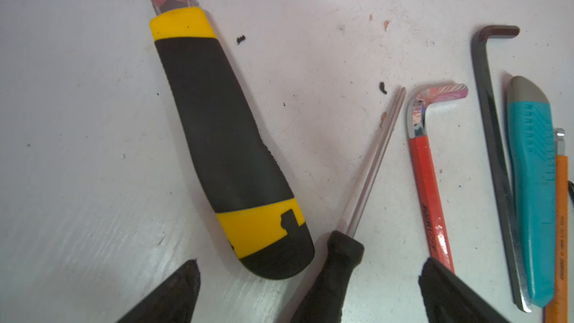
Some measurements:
Input: When the wrist drifts left in the image from above the black screwdriver at (332, 279), is it going away from or toward the yellow-and-black knife at (228, 144)?
Output: toward
Input: Suppose the black screwdriver at (332, 279) and the yellow-and-black knife at (228, 144) swapped spots. In the image, which side of the yellow-and-black knife at (228, 144) would the black screwdriver at (332, 279) then be on: right or left?
Output: left
Input: Tearing strips off a print of this image starting at its bottom, which of the black screwdriver at (332, 279) or the yellow-and-black knife at (228, 144) is torn away first?
Output: the black screwdriver
